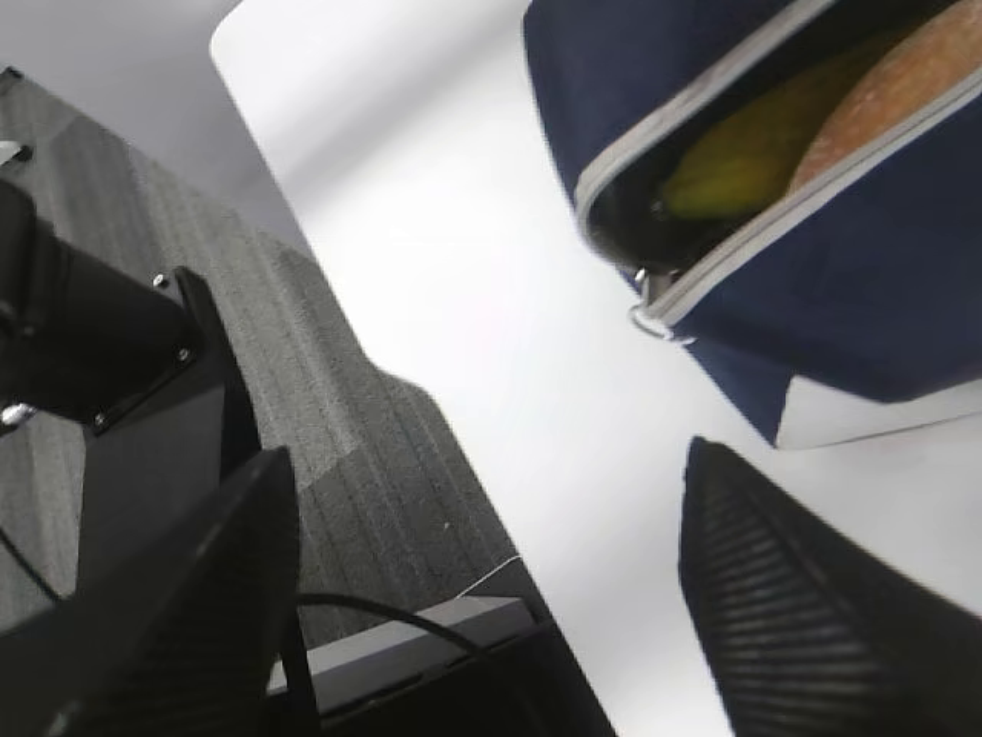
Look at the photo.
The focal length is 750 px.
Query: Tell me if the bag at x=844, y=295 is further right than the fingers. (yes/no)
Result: Yes
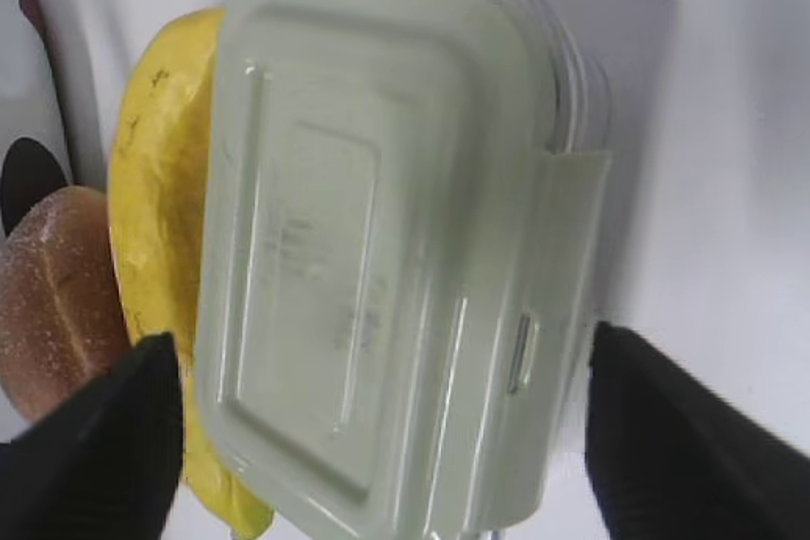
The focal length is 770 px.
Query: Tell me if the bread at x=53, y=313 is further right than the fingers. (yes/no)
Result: No
